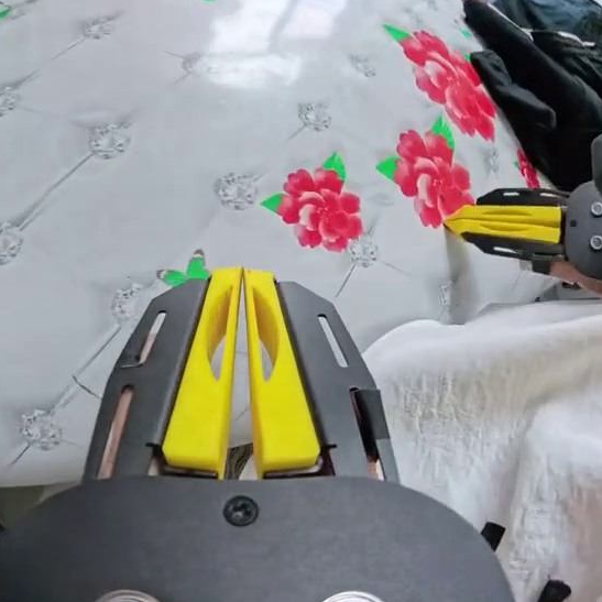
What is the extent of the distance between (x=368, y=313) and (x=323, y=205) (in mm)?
94

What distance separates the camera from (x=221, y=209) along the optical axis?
0.211m

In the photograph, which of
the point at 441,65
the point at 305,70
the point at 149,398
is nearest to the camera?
the point at 149,398

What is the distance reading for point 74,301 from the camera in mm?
165

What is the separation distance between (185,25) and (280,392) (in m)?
0.320

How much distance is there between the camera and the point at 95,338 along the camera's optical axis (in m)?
0.169

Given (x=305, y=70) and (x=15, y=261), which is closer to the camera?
(x=15, y=261)

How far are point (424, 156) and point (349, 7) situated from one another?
0.220 m

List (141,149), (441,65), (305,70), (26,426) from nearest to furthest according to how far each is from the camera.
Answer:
(26,426) → (141,149) → (305,70) → (441,65)

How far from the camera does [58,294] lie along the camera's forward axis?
6.35 inches

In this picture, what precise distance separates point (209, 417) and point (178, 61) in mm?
279

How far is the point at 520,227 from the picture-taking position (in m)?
0.237

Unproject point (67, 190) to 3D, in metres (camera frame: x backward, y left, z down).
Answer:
(-0.166, 0.162, -0.076)

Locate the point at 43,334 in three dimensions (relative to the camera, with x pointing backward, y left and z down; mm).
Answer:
(-155, 165, 26)

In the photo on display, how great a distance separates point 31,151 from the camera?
15.2 cm

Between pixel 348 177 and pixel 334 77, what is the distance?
0.370ft

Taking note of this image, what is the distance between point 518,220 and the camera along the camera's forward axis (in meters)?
0.238

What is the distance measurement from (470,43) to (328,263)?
54.0 centimetres

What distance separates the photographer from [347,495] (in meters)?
0.054

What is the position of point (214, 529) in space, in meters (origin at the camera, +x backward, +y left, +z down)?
(-0.045, 0.013, 0.041)

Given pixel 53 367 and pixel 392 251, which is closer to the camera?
pixel 53 367

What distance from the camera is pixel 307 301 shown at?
0.105m
